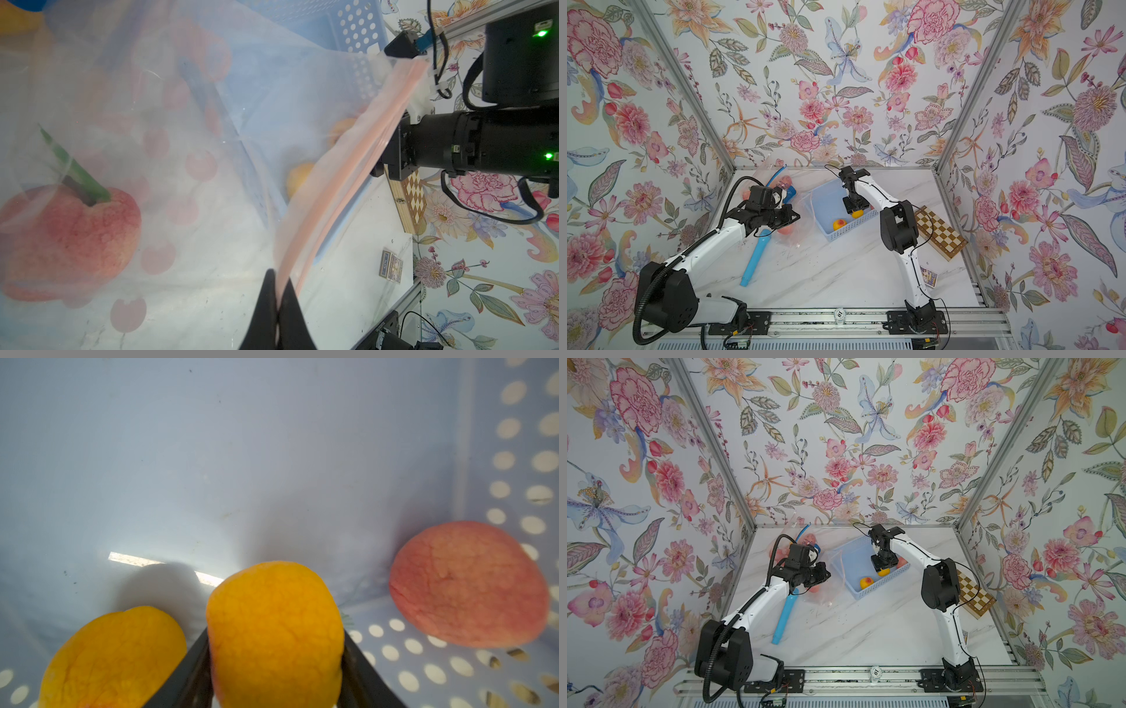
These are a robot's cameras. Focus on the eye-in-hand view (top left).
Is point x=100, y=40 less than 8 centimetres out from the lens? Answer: Nope
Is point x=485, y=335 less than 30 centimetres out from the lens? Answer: Nope
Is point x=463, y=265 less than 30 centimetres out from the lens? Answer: Nope
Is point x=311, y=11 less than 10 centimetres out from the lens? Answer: Nope
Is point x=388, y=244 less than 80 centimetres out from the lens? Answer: Yep
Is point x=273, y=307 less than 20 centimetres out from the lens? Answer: Yep
